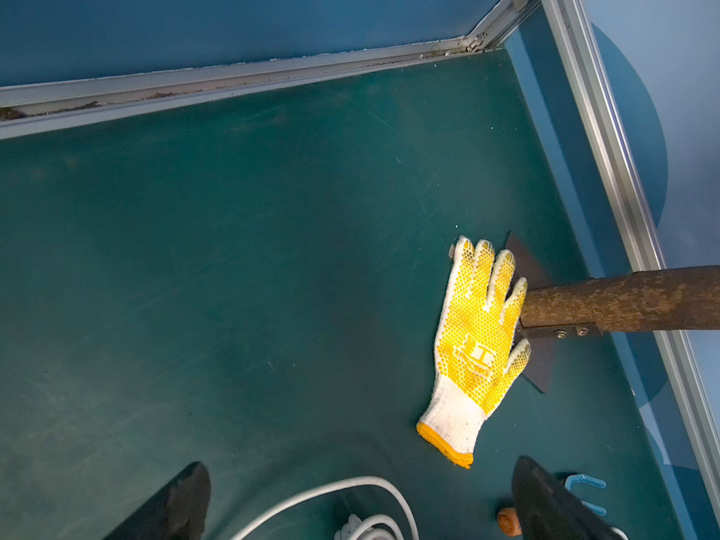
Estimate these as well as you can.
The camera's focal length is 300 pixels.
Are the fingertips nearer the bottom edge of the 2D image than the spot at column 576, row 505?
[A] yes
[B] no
B
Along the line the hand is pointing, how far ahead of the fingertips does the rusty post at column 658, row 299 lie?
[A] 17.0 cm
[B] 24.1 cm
A
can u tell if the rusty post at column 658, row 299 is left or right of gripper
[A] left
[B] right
B
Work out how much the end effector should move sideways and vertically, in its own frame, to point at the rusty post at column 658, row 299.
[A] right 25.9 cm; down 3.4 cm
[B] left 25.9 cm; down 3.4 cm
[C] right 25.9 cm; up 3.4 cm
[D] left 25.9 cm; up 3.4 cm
A
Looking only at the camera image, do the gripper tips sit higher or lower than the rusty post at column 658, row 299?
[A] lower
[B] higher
A
